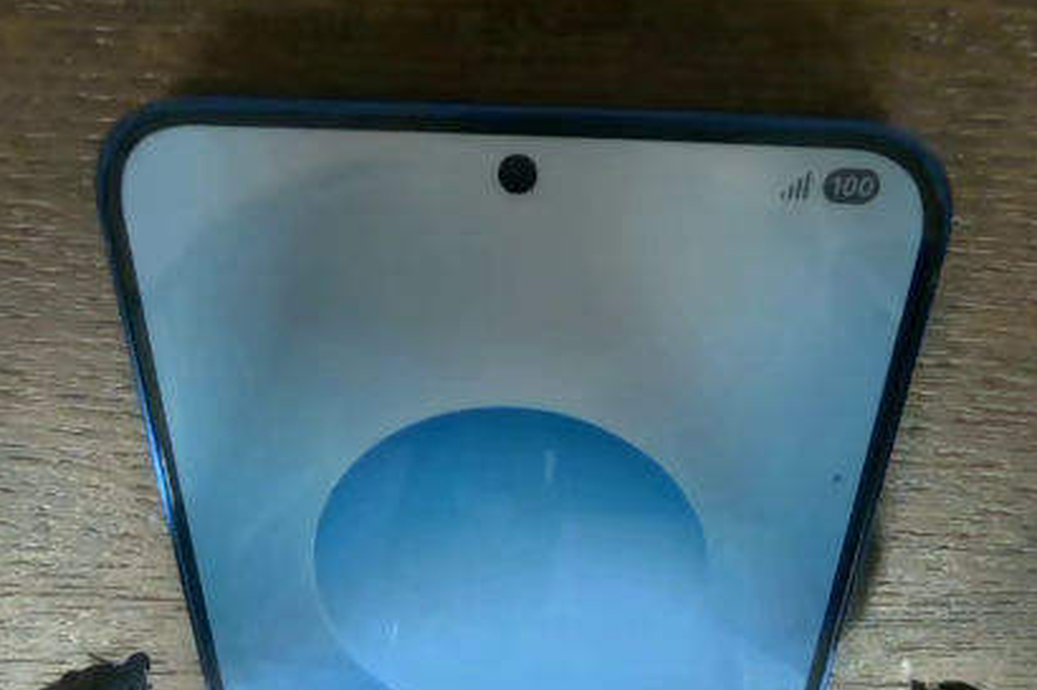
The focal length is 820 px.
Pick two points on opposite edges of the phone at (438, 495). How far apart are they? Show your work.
Actual span: about 7.8 cm
Edge pixels: (160, 486), (870, 510)
Apparent span = sqrt((870 - 160)^2 + (510 - 486)^2) = 710 px
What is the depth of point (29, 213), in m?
0.085
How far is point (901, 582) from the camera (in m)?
0.104
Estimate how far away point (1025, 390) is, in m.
0.092
